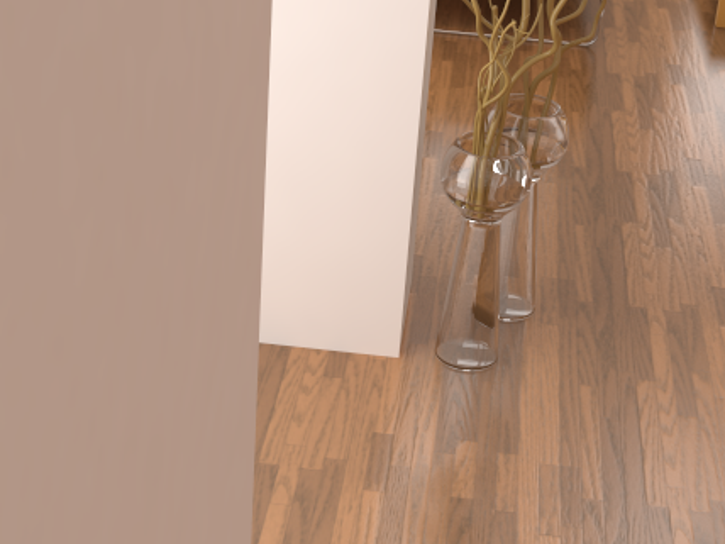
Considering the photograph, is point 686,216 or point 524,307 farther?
point 686,216

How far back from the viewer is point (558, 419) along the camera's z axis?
10.9 ft

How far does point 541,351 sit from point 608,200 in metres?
0.87

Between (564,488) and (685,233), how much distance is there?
1260 mm

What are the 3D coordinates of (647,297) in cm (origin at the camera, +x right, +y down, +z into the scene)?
(73, 7, 381)

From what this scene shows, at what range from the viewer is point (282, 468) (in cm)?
311

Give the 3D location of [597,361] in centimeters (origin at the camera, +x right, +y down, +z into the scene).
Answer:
(55, 21, 353)

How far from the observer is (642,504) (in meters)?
3.07

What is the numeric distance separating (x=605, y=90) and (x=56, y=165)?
183 inches

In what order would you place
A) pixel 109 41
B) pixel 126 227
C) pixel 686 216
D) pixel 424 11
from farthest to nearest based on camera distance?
pixel 686 216
pixel 424 11
pixel 126 227
pixel 109 41

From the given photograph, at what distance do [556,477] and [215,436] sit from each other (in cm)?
234

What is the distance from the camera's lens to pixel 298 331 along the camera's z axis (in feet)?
11.5

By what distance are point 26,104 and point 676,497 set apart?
9.22 ft

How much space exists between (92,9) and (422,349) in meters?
3.05

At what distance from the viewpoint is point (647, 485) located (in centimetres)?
313

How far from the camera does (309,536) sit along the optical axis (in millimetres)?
2932

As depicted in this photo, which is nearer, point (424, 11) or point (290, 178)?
point (424, 11)

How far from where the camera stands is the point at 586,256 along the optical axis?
3975 millimetres

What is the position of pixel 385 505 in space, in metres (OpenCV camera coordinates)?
(0.05, 0.46, 3.03)

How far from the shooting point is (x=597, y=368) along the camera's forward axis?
3503 mm

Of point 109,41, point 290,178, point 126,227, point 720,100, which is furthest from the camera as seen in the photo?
point 720,100

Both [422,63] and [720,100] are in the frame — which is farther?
[720,100]

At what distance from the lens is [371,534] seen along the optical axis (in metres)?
2.94
